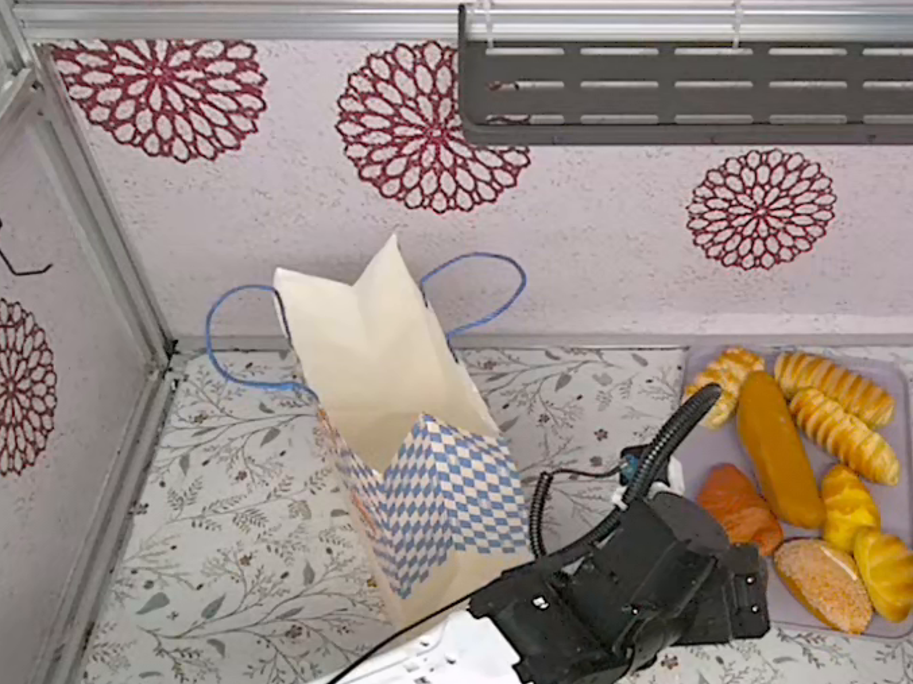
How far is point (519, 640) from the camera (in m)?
0.56
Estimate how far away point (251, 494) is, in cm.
109.8
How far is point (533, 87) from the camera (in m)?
1.02
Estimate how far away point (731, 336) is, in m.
1.28
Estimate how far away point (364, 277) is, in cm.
92.1
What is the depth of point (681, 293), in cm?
124.1
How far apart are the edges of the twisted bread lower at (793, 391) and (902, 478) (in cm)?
14.8
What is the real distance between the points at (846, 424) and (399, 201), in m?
0.55
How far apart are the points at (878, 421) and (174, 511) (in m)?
0.78
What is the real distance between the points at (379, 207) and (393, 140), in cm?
8.6
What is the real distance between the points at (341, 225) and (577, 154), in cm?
28.4
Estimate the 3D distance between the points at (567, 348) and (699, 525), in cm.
64.2
